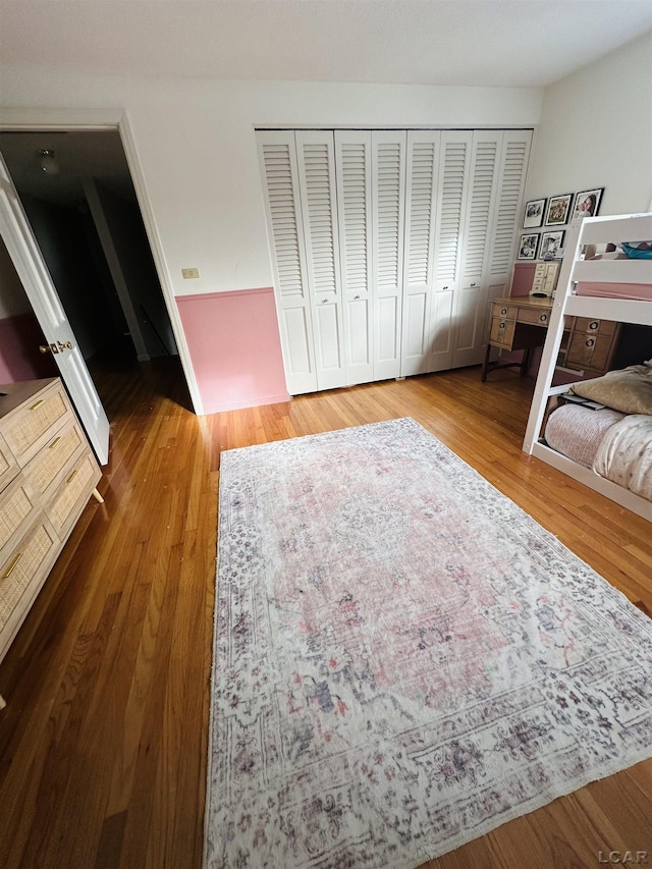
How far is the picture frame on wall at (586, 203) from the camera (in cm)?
261.7
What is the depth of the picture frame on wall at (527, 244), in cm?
317.8
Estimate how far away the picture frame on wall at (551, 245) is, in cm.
296.3
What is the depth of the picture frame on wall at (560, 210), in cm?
285.4
